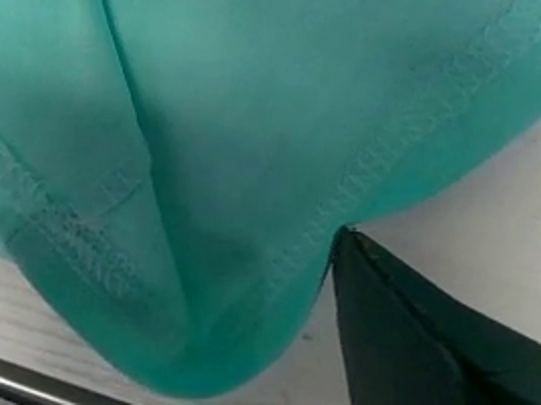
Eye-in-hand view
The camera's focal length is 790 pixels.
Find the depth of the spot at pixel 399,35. 135 mm.
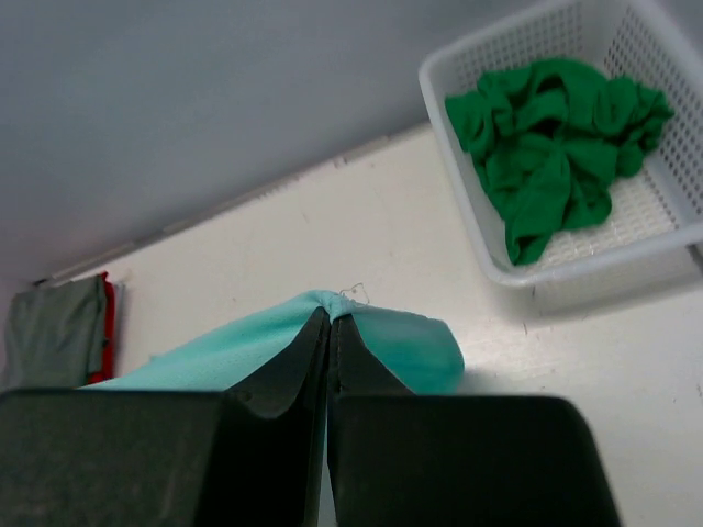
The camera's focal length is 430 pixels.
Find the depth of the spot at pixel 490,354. 506 mm.
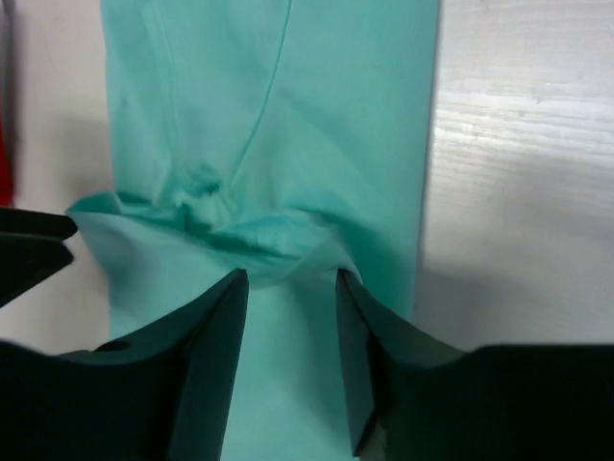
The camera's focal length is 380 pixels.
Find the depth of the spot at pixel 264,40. 198 mm.
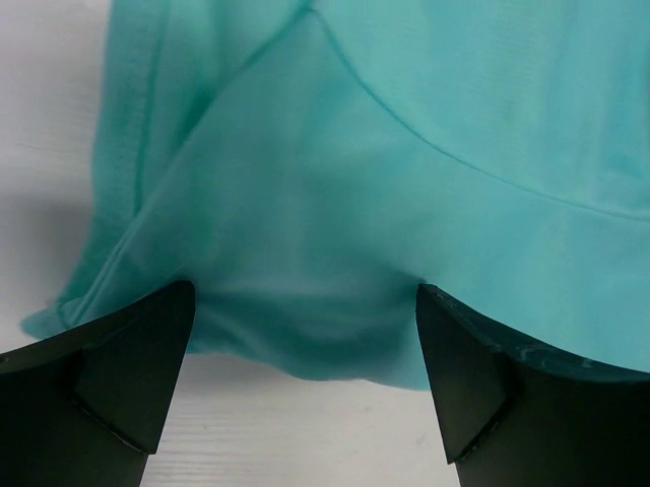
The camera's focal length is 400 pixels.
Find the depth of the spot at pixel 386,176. 146 mm.
